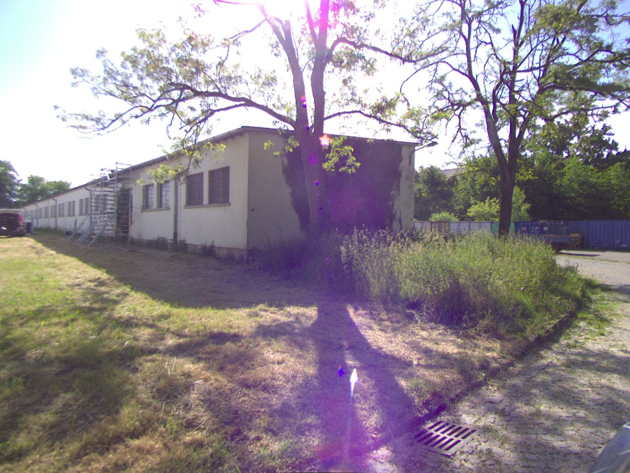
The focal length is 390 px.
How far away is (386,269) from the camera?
7.85 m

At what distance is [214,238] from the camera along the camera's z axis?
15363mm

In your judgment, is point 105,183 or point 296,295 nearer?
point 296,295

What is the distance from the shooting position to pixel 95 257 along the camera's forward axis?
14378mm

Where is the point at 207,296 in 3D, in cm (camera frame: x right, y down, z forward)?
(-204, 109, 748)

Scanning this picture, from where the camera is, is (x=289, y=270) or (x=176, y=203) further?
(x=176, y=203)

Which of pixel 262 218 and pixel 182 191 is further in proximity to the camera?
pixel 182 191

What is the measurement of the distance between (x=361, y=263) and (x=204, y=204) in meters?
9.50

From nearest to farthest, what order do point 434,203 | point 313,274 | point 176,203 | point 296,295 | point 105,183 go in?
point 296,295
point 313,274
point 176,203
point 105,183
point 434,203

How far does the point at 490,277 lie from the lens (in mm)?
7145

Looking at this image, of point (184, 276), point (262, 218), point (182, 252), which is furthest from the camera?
point (182, 252)

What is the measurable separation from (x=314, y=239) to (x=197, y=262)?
18.2 ft

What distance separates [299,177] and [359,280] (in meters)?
7.34

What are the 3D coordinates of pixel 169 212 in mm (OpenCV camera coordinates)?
(-6974, -1122, 18922)

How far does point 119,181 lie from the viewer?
2321 centimetres

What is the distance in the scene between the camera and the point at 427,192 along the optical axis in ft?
223

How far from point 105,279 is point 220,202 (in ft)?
21.1

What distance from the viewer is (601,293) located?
10.1 m

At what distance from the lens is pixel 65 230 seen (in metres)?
37.7

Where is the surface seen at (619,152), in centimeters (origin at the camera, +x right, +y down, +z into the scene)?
(5918, -1576, 7488)

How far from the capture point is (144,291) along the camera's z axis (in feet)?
26.5

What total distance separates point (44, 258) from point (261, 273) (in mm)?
7984

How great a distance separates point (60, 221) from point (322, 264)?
43.2 metres
